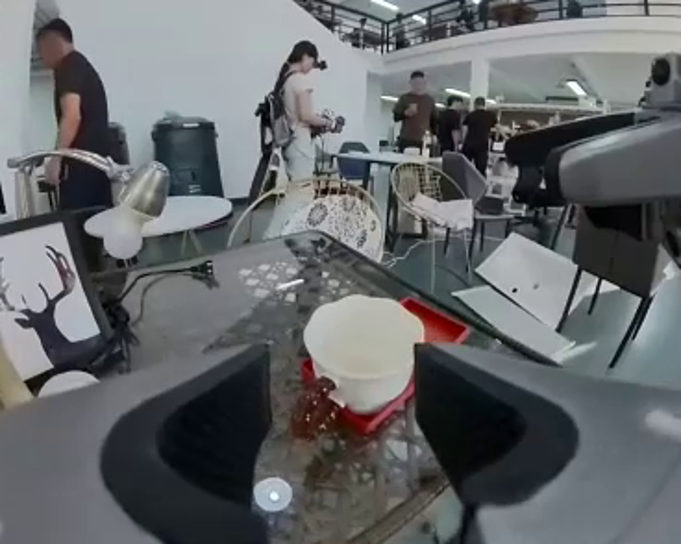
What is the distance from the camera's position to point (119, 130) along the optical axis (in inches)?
70.70

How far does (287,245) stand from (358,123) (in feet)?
11.615

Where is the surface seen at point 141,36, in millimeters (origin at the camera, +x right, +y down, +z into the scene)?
(-1956, -2128, 1718)

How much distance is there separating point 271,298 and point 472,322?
1.044 feet

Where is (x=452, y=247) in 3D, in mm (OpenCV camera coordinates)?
(965, -193, 2317)

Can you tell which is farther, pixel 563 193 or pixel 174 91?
pixel 174 91

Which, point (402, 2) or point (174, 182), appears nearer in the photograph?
point (174, 182)

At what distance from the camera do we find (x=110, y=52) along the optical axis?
1640mm

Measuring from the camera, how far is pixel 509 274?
1.680 meters

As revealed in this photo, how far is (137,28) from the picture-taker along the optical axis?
5.457ft

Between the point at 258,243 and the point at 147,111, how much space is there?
2.629 metres

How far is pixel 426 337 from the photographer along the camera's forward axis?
15.07 inches

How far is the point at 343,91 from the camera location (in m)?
3.207

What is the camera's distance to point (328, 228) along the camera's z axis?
0.988m

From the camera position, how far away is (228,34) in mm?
2152

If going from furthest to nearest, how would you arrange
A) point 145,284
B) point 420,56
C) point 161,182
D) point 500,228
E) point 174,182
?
point 420,56, point 500,228, point 174,182, point 145,284, point 161,182

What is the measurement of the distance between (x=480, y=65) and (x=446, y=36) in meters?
1.095

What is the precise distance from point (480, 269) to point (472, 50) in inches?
148.75

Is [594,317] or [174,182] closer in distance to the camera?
[594,317]

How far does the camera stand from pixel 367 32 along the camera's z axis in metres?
4.119

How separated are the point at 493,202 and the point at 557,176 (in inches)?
74.88

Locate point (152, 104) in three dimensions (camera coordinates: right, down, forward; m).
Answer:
(-1.857, -1.532, 2.085)

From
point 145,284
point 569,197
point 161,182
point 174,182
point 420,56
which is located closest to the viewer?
point 569,197
